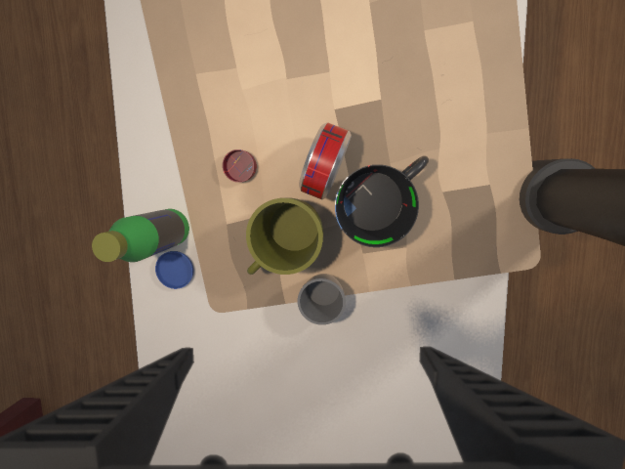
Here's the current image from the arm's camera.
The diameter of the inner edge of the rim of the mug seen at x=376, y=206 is 4 in.
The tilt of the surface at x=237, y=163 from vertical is 90 deg.
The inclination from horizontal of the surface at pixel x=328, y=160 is 3 deg.
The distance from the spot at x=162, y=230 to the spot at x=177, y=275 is 4 in.
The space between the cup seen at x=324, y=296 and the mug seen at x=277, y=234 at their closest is 1 in.
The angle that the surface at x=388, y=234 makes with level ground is 82 deg.
